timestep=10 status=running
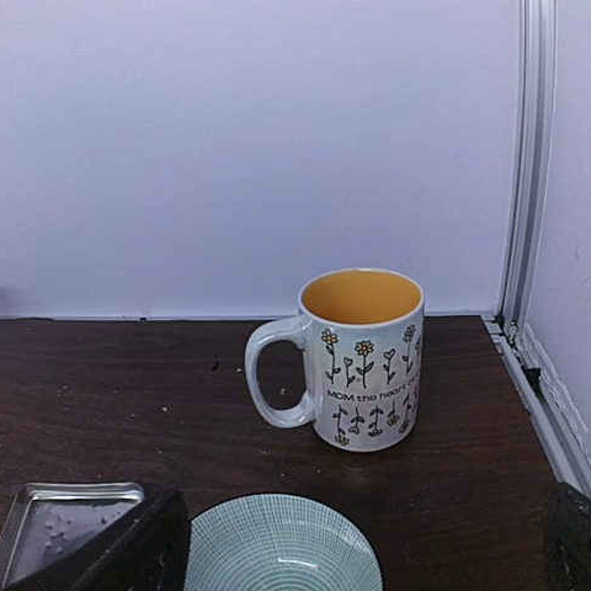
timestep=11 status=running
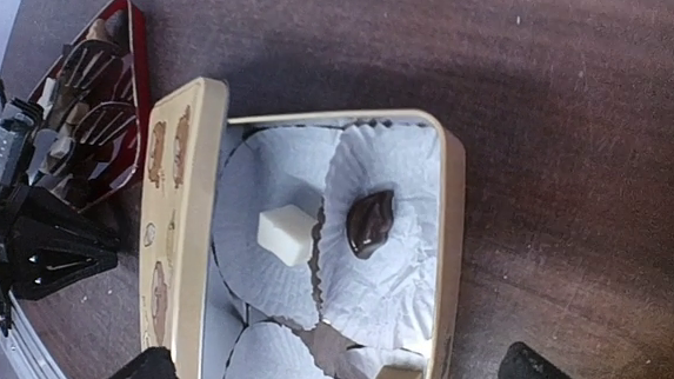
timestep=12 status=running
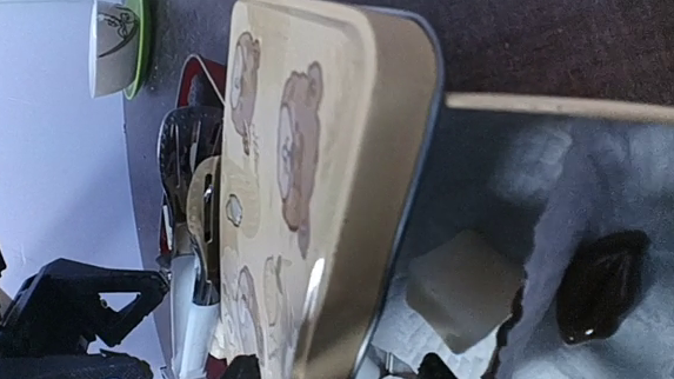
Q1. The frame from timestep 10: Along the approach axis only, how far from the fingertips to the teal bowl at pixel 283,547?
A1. 6.7 cm.

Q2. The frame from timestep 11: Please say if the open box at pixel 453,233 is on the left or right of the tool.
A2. Right.

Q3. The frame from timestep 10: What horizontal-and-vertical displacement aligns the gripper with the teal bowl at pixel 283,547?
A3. Left 4.3 cm; down 12.8 cm.

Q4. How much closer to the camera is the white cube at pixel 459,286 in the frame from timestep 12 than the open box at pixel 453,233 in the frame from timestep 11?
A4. 5.2 cm.

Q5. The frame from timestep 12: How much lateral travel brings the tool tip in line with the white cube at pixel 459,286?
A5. Right 3.2 cm.

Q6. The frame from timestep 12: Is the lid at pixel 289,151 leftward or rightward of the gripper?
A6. Left.

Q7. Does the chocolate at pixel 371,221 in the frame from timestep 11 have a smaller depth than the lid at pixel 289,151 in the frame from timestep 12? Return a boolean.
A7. False

